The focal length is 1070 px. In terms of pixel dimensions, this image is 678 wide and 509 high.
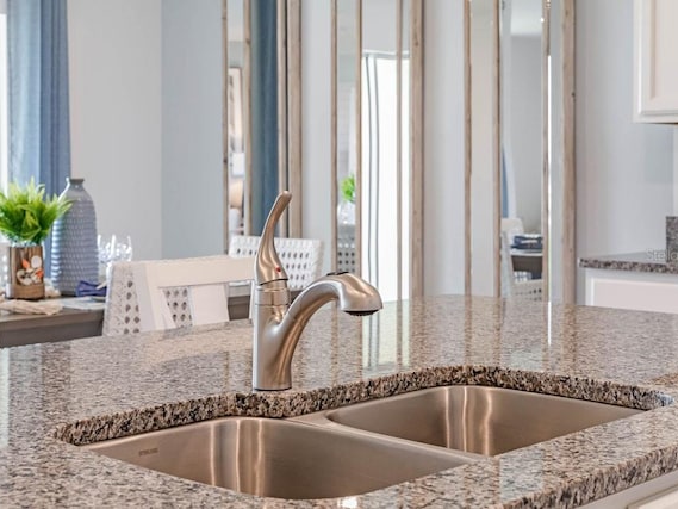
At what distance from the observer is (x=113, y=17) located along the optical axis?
20.7 feet

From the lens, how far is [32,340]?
3228 mm

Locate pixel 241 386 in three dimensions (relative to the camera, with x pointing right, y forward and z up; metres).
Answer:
(-0.14, 1.57, -0.19)

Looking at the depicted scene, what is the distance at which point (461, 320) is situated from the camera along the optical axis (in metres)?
2.26

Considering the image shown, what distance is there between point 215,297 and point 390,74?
8.87 ft

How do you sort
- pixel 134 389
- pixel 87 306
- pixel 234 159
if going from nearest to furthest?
1. pixel 134 389
2. pixel 87 306
3. pixel 234 159

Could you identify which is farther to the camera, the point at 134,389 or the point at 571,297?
the point at 571,297

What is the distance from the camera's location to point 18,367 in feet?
5.67

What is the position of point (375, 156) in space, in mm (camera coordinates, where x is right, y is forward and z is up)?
(177, 5158, 469)

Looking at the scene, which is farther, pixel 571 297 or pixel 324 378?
pixel 571 297

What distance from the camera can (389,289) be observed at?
518 centimetres

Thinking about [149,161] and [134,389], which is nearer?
[134,389]

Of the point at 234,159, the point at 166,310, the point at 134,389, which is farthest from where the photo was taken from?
the point at 234,159

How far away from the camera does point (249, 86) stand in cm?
571

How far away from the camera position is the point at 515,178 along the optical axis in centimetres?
456

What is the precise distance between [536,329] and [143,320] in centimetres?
92

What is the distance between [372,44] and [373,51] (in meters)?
0.04

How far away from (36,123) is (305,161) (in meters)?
1.54

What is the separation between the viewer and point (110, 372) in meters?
1.69

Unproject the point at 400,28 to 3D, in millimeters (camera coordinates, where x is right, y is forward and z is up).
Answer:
(289, 5010, 1055)

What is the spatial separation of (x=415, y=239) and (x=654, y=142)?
48.2 inches

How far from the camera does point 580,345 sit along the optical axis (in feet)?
6.31

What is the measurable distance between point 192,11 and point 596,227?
9.58 ft
